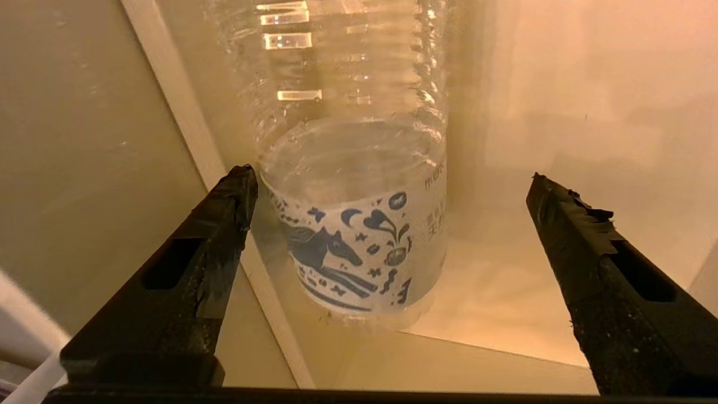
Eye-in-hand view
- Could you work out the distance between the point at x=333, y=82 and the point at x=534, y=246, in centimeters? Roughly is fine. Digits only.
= 13
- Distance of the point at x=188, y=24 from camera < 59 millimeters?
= Nope
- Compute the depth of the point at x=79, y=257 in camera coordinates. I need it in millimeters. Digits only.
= 100
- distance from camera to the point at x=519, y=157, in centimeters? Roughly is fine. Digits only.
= 15
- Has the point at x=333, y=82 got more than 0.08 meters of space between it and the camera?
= Yep
